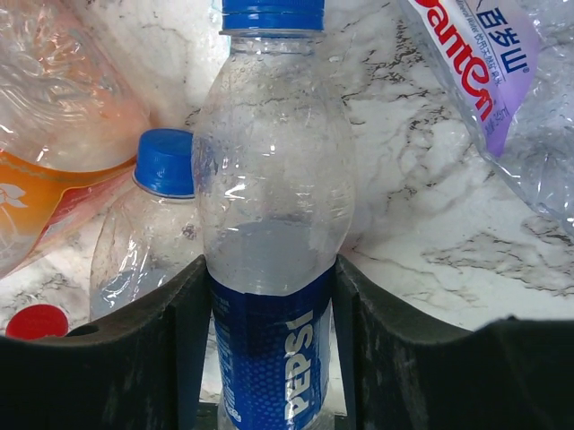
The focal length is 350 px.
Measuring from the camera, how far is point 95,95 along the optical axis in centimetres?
13.1

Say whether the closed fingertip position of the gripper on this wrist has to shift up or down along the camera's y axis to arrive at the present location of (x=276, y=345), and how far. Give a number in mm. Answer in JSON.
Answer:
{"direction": "down", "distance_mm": 25}

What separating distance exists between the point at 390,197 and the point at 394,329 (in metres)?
0.090

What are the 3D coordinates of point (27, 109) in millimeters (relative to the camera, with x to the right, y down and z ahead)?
(-83, -34, 109)

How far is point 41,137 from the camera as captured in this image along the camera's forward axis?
0.110 metres

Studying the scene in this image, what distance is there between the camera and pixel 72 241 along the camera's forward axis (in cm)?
22.2

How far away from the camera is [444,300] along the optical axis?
16.7cm

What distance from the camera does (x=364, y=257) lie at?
0.553 feet

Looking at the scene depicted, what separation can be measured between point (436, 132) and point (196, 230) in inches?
4.91

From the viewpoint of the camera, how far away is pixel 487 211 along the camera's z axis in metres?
0.143

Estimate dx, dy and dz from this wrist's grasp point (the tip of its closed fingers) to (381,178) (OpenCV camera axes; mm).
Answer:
(45, -36, 1)

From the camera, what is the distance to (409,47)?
12.6 cm

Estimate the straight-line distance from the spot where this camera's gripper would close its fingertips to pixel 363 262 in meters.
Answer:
0.047

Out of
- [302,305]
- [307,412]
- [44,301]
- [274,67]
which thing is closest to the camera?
[274,67]

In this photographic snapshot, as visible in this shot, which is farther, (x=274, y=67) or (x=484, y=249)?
(x=484, y=249)

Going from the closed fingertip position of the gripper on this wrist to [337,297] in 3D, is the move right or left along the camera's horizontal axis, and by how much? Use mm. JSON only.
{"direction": "right", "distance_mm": 20}

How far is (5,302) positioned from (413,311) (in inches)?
12.64

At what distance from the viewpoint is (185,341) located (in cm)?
8.7

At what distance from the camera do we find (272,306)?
0.382 ft

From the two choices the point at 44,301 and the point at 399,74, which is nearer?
the point at 399,74

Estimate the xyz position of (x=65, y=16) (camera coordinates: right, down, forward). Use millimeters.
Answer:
(-91, -82, 141)

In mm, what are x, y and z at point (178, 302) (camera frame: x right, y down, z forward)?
(-30, 23, 95)

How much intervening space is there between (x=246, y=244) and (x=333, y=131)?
44 millimetres

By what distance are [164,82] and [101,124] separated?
42mm

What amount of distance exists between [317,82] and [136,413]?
0.093m

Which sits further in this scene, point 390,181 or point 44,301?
point 44,301

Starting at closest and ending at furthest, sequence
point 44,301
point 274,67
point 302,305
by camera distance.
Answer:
point 274,67
point 302,305
point 44,301
